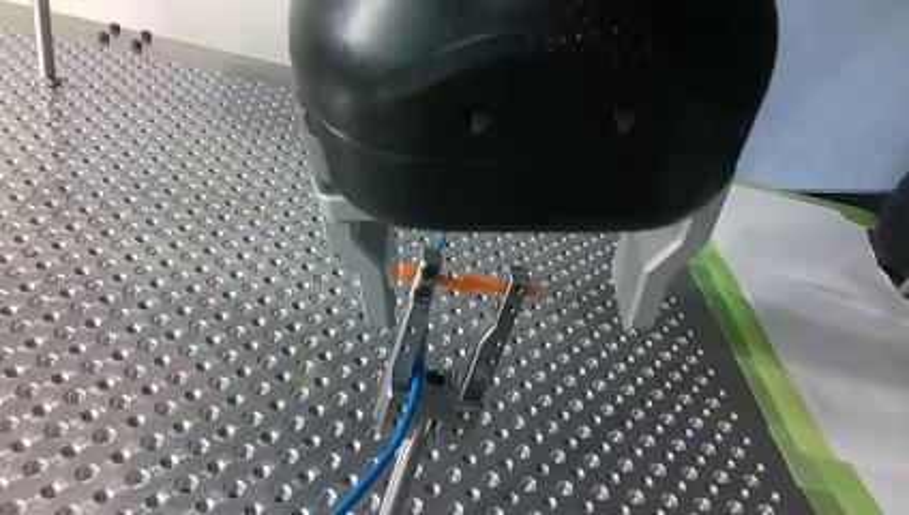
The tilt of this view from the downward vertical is 57 degrees.
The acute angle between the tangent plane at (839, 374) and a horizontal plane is 2 degrees.
